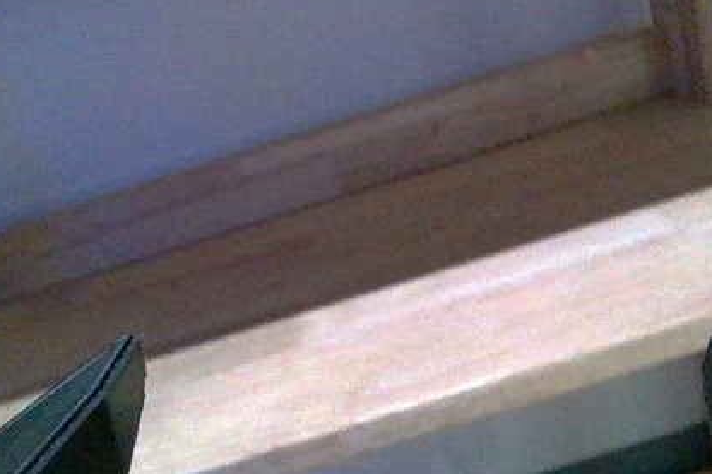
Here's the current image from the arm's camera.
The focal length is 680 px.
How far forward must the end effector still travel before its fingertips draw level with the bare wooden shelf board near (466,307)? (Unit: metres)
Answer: Approximately 0.205 metres.
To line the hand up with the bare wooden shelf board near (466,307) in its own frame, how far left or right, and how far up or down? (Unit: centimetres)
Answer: Move 4.5 centimetres to the right and 15.1 centimetres down.
